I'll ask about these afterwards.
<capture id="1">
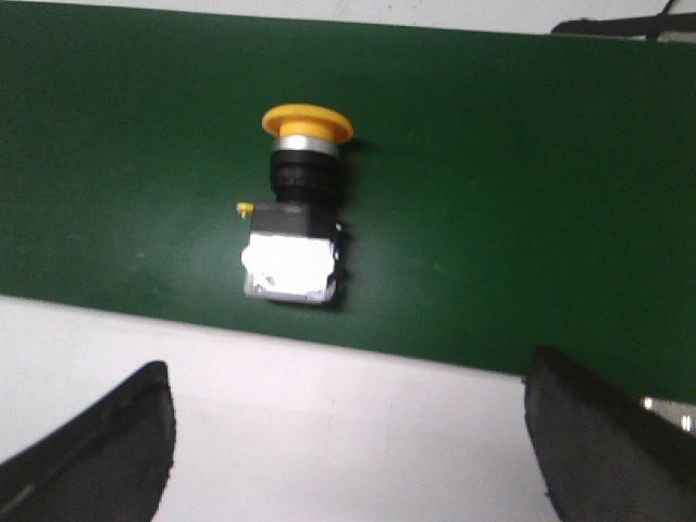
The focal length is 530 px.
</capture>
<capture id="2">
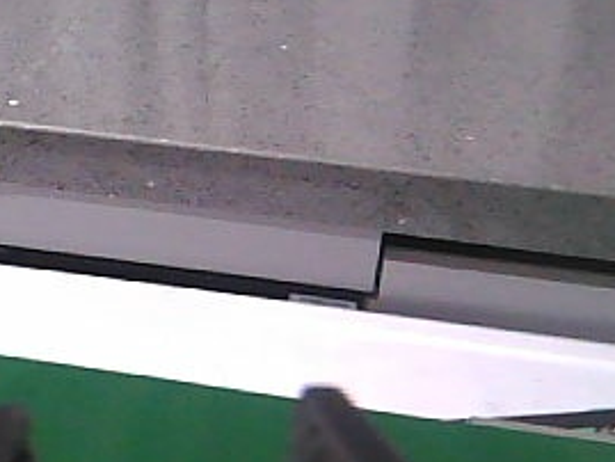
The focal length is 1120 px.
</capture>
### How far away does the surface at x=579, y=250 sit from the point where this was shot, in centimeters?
About 59.7 cm from the camera.

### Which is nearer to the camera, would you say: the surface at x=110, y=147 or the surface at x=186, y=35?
The surface at x=110, y=147 sits closer.

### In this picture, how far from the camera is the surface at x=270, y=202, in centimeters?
Somewhere near 60.0 cm.

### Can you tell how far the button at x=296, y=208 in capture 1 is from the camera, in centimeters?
The depth is 21.1 cm.

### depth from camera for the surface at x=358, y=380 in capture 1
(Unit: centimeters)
Depth: 28.8 cm.

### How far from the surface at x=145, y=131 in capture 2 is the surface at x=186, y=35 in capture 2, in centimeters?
About 14.2 cm.

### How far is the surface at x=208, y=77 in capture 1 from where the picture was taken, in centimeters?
Looks like 24.8 cm.

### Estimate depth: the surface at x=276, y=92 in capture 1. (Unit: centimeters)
Roughly 24.3 cm.

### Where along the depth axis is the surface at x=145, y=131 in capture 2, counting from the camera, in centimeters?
Estimated at 59.4 cm.

